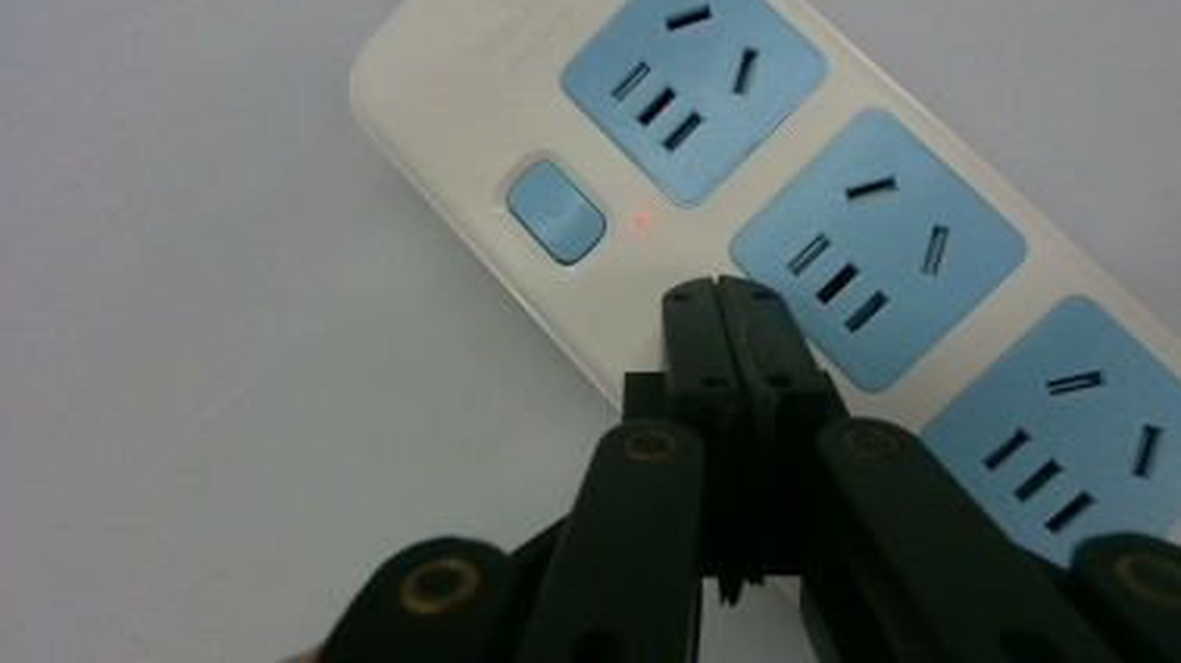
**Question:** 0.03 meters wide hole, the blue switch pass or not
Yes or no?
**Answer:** Yes.

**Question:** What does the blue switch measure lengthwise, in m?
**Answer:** 0.019 meters.

